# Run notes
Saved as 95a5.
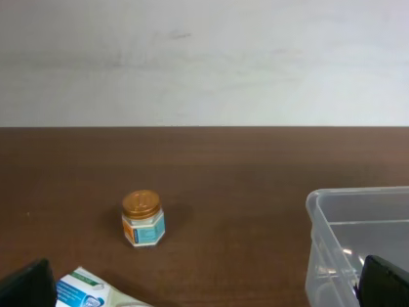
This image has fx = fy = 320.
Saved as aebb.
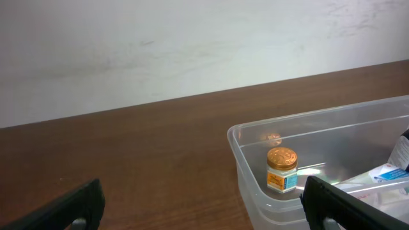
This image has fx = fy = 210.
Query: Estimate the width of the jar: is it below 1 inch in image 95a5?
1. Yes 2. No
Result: 2. No
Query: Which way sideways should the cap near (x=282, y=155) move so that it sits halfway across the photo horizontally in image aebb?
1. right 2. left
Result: 2. left
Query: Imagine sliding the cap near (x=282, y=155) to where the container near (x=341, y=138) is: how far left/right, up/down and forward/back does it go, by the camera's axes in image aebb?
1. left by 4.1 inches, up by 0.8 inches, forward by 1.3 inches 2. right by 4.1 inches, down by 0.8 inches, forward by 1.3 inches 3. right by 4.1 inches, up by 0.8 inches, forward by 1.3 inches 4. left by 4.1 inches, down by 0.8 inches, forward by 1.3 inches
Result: 3. right by 4.1 inches, up by 0.8 inches, forward by 1.3 inches
